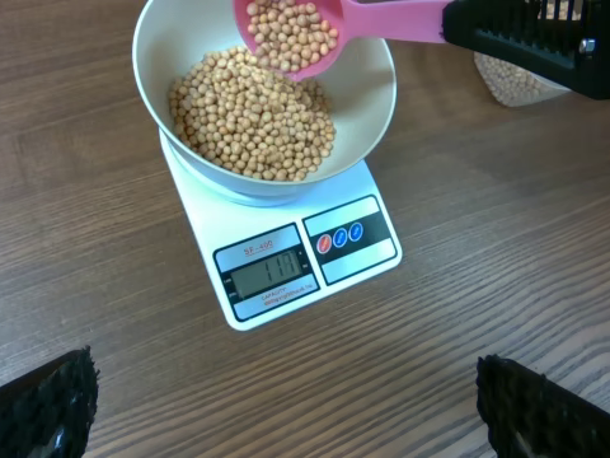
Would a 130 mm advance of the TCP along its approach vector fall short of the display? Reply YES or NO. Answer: YES
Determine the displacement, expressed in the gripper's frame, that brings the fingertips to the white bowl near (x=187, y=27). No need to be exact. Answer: 77 mm to the left, 73 mm up, 249 mm forward
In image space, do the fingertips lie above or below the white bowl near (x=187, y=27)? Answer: below
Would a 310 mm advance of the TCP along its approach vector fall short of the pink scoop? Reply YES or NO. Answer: NO
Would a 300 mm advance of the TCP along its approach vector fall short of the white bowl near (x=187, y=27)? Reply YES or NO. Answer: NO
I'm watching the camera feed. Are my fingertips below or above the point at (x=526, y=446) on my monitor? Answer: above
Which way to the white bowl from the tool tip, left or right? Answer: left
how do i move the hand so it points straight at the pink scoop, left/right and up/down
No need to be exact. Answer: 44 mm to the right, 74 mm up
